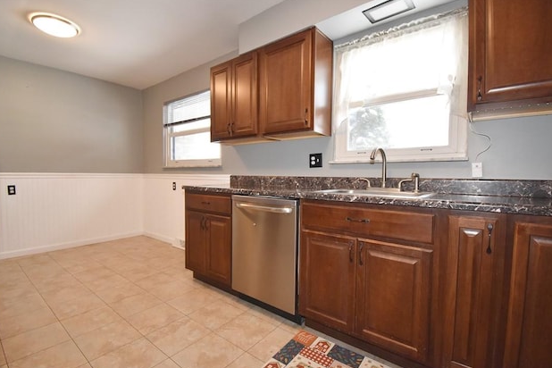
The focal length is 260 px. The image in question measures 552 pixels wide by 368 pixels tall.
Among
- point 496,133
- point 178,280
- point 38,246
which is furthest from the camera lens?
point 38,246

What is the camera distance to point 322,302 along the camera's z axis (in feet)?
5.35

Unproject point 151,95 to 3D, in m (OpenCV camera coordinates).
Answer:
(-1.99, -1.42, 4.19)

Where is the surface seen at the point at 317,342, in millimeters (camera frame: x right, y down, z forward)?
(259, 989, 1628)

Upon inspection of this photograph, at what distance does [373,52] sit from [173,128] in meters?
2.97

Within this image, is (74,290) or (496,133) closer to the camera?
(496,133)

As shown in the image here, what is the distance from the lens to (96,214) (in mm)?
3865

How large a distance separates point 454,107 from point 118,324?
2.66 m

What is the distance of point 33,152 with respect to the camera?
3.32 metres

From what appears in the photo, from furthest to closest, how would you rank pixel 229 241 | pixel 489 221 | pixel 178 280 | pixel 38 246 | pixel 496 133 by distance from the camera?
pixel 38 246, pixel 178 280, pixel 229 241, pixel 496 133, pixel 489 221

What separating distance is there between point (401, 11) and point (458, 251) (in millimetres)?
1588

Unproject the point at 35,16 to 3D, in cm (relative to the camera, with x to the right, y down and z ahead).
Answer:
(-213, -148, 233)

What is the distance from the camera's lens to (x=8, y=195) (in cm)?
314

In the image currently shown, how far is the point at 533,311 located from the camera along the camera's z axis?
41.6 inches

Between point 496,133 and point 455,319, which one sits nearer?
point 455,319

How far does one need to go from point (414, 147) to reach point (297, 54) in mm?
1109

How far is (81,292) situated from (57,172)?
2.06 metres

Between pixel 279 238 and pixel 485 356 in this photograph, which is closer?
pixel 485 356

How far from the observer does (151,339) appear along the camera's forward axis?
1649 mm

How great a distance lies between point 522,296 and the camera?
107 cm

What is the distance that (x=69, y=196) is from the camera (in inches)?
142

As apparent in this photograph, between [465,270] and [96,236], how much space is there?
14.5 feet

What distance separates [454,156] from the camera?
1.67m
